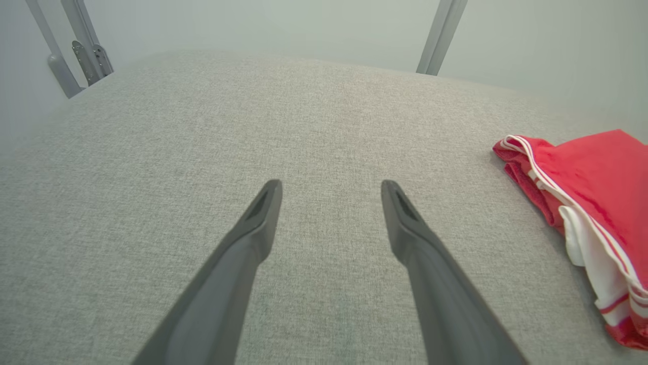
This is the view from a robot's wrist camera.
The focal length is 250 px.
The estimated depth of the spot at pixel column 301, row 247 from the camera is 163 mm.
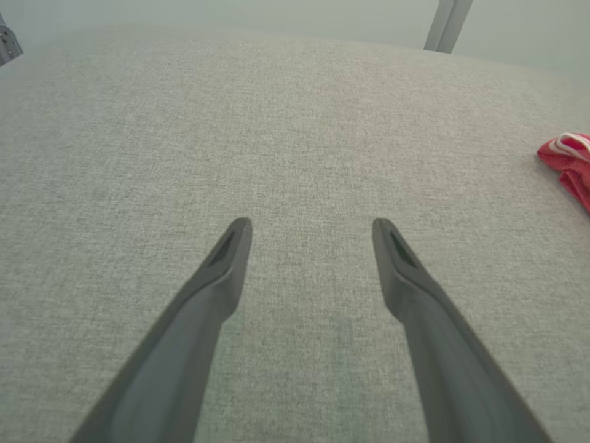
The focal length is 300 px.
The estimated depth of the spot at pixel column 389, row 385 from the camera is 122 mm.
